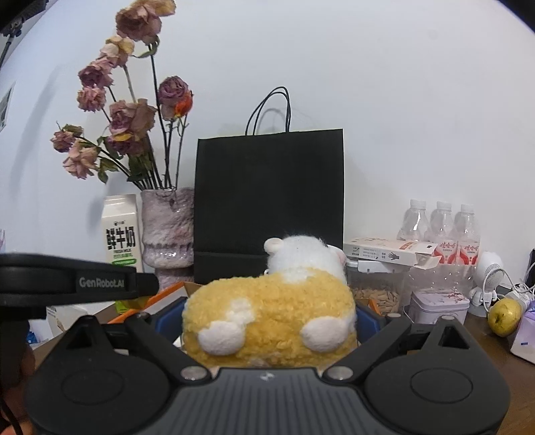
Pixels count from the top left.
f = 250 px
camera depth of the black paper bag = 0.390 m
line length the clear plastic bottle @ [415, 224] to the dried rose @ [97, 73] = 0.625 m
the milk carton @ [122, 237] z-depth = 0.410 m
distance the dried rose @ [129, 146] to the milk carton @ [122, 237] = 0.171 m
